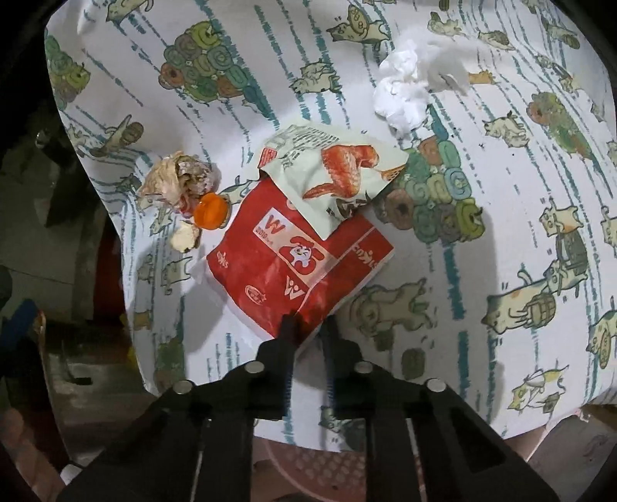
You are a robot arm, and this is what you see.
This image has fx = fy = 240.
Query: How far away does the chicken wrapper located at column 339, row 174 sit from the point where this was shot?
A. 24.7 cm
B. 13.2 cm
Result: B
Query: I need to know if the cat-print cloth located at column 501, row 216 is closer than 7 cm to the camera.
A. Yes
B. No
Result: B
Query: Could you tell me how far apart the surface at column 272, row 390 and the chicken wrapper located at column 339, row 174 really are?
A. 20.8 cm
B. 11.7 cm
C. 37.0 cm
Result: B
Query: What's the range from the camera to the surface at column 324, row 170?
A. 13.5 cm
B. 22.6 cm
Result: A
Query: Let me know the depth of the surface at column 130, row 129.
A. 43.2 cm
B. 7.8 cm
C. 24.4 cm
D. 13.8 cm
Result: D
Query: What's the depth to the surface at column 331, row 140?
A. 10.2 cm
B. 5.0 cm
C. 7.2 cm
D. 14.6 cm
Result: D
